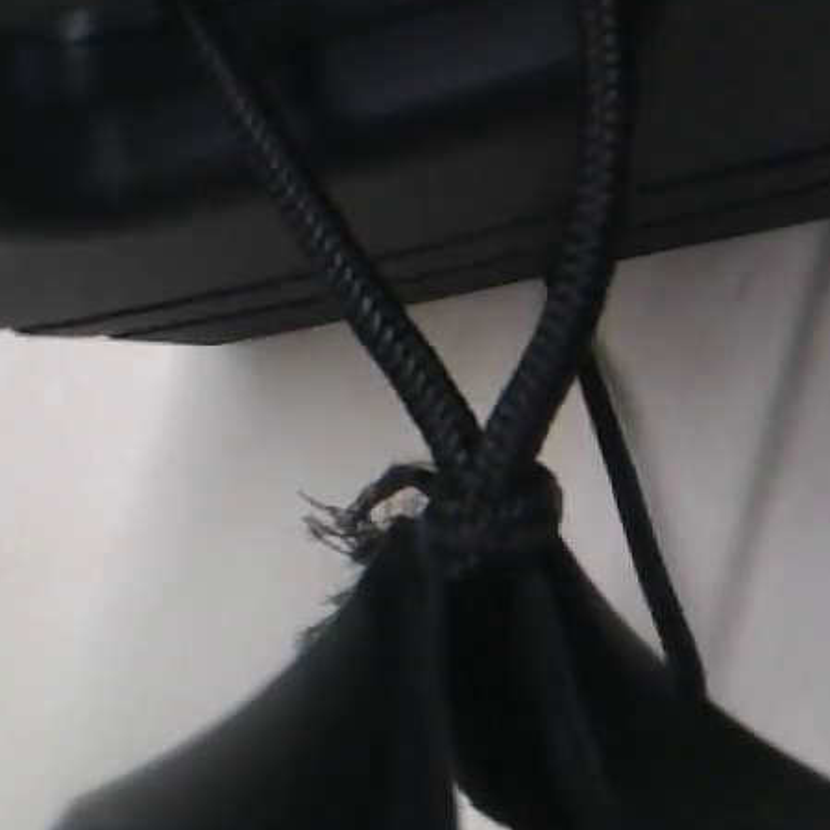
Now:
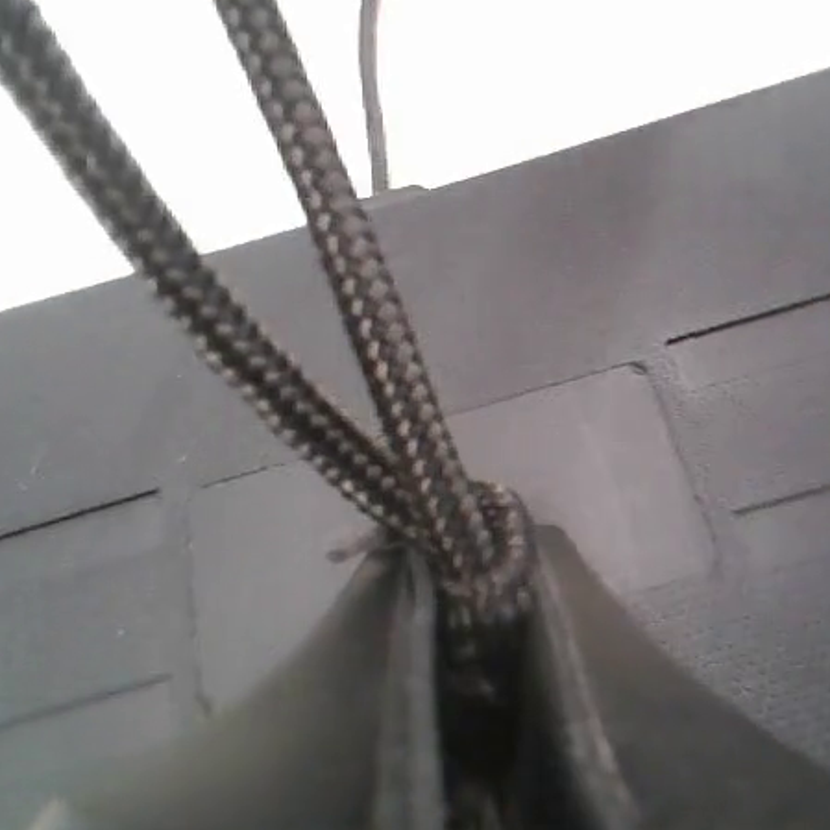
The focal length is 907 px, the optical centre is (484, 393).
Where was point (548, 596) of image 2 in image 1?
on the gripper
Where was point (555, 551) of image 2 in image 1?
on the gripper
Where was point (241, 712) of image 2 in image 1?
on the gripper
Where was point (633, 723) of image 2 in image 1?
on the gripper
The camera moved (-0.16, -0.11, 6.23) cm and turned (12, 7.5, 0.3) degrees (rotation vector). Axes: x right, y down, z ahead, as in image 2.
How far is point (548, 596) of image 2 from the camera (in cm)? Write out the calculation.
Same point in image 1: it moves with the camera, so can't triangulate
Depth by eye ≈ 9.5 cm
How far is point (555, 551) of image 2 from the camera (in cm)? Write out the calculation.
Same point in image 1: it moves with the camera, so can't triangulate
Depth by eye ≈ 10.7 cm
